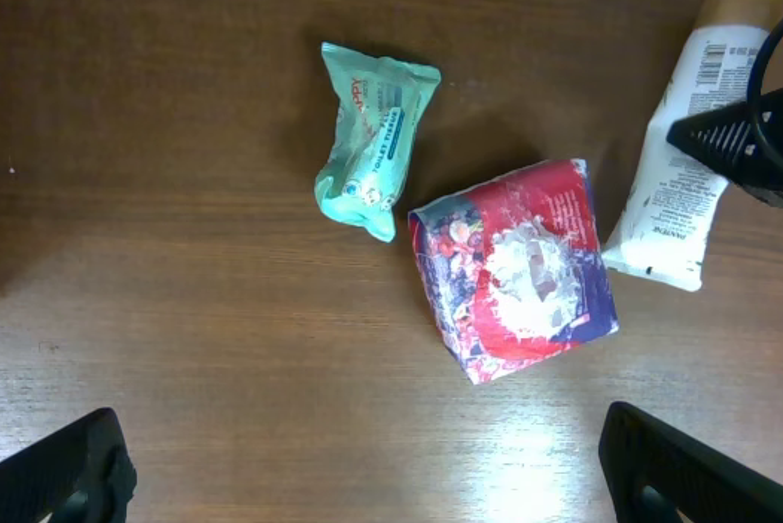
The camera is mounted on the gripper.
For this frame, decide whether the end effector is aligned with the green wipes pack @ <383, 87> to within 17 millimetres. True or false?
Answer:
false
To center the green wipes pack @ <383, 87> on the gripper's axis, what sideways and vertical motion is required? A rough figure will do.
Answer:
right: 1 centimetre, up: 4 centimetres
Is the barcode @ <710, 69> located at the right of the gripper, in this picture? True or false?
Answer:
true
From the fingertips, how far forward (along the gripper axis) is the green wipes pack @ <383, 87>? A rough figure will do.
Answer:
26 centimetres
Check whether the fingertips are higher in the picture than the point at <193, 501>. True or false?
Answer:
true
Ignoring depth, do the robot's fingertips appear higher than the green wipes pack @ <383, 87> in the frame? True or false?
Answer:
false
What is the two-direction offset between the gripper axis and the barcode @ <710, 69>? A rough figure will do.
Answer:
right: 23 centimetres; up: 5 centimetres
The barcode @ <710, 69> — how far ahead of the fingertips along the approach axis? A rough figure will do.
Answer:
27 centimetres
